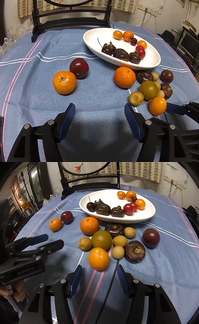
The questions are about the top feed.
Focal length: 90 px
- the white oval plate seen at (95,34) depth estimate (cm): 29.0
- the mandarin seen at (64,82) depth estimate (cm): 13.6
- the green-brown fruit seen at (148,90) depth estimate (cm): 14.5
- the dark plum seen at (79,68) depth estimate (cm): 16.0
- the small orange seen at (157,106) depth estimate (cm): 12.4
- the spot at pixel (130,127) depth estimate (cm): 8.7
